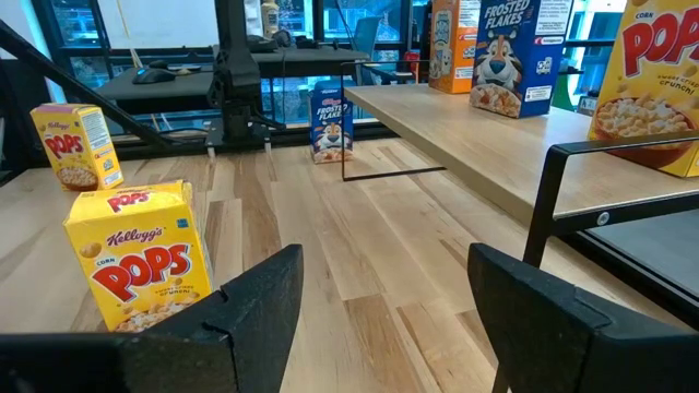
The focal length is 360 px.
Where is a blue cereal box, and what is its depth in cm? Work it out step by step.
Location: (522, 25)
Edges: (476, 50), (559, 60)
Apparent size = √((559 − 476)² + (60 − 50)²) = 84 px
Actual size ≈ 7.9 cm
Distance = focal length × actual size / apparent size = 360 × 7.9 / 84 = 33.9 cm
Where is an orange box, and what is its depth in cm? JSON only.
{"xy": [452, 33], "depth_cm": 43.5}
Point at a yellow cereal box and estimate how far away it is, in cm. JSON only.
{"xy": [129, 225], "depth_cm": 23.0}
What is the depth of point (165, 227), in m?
0.239
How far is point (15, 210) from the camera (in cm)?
48.2
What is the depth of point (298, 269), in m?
0.097
